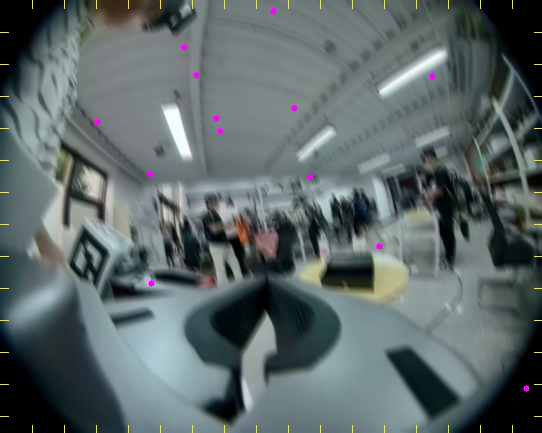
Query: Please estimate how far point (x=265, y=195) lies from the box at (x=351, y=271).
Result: Approximately 2.98 metres.
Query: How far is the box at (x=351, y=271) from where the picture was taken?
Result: Approximately 0.55 metres.
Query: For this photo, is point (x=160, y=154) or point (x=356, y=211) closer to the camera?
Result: Point (x=160, y=154).
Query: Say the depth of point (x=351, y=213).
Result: Approximately 3.40 metres.
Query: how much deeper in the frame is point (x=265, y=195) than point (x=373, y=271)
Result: Approximately 2.88 metres.
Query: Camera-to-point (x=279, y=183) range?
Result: Approximately 4.68 metres.
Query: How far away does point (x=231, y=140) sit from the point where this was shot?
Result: Approximately 2.42 metres.
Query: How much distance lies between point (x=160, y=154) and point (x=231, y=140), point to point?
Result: Approximately 1.40 metres.
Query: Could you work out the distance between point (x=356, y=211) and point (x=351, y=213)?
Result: Approximately 0.45 metres.
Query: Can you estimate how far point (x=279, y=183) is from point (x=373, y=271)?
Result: Approximately 4.43 metres.
